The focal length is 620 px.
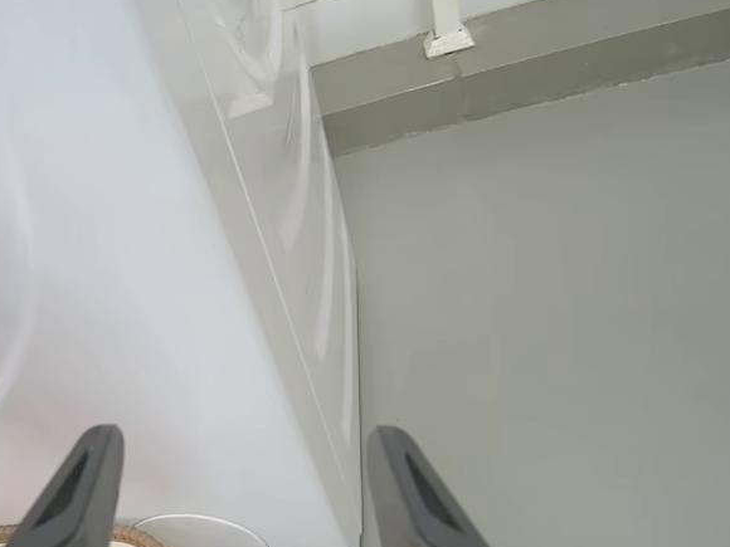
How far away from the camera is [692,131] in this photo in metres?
0.923

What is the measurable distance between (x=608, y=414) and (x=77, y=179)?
484mm

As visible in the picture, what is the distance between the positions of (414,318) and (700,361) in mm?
264

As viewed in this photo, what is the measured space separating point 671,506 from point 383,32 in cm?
96.7

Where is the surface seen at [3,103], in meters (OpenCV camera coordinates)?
(-0.139, -0.068, 0.233)

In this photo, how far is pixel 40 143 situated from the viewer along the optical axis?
0.787 feet

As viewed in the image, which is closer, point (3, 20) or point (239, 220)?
point (3, 20)

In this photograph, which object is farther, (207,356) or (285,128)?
(285,128)

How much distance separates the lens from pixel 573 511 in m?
0.499

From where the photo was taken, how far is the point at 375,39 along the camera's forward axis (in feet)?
4.048

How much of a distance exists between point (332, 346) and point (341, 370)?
32 millimetres

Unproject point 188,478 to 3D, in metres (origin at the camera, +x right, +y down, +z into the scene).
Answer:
(-0.108, 0.126, 0.365)

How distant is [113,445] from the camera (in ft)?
0.304

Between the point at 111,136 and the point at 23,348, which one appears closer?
the point at 111,136

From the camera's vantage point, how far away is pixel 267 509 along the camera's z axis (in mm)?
386

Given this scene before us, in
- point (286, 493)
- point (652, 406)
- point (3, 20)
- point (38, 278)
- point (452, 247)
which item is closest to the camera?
point (3, 20)

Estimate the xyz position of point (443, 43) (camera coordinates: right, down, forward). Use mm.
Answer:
(118, -371, 1160)

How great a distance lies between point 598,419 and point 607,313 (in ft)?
0.459

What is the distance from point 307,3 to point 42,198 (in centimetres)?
99.9

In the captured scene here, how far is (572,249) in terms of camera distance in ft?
2.542

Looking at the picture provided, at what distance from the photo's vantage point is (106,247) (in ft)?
0.878

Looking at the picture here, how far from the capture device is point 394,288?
783 mm

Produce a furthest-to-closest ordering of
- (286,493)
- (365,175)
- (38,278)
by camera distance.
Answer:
(365,175), (286,493), (38,278)
